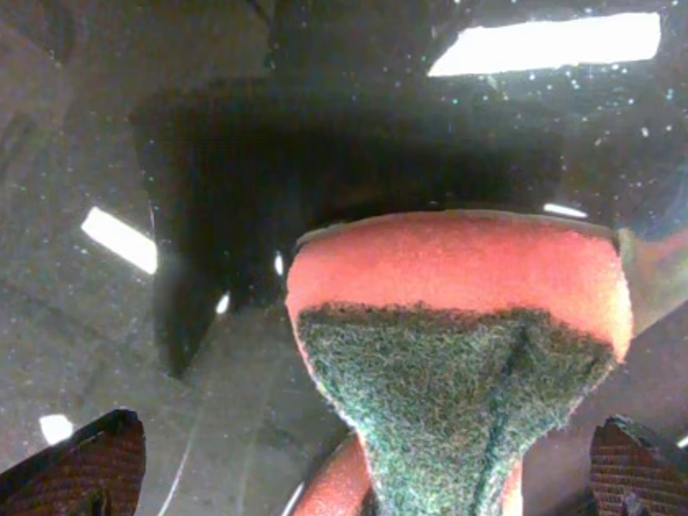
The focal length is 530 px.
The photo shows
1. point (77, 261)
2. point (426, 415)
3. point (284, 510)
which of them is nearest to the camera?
point (426, 415)

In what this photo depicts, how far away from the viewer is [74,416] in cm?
11.5

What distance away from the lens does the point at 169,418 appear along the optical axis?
0.376 ft

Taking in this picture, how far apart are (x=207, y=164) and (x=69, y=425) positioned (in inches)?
2.73

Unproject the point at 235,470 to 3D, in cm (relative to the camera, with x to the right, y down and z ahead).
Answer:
(-2.4, 4.8, 12.2)

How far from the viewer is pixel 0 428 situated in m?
0.117

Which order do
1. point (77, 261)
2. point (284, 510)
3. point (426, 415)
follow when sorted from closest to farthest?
point (426, 415), point (77, 261), point (284, 510)

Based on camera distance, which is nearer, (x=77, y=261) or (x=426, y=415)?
(x=426, y=415)

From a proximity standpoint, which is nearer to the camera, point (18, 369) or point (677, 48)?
point (677, 48)

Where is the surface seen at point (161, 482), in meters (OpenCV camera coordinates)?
(-0.042, 0.052, 0.125)

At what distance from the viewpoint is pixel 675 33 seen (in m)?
0.073

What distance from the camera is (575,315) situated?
67 millimetres

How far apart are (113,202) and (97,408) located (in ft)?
0.161

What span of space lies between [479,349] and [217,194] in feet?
0.161

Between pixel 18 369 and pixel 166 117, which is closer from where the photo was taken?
pixel 166 117

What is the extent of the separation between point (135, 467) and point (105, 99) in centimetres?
6.2

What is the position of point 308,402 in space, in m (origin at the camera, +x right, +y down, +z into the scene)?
(-0.007, 0.030, 0.111)

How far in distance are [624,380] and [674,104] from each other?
2.20 inches

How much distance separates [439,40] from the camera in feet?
0.247

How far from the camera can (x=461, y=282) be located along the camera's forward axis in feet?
0.221

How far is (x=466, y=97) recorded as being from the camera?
79 mm

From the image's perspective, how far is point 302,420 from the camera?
0.114m
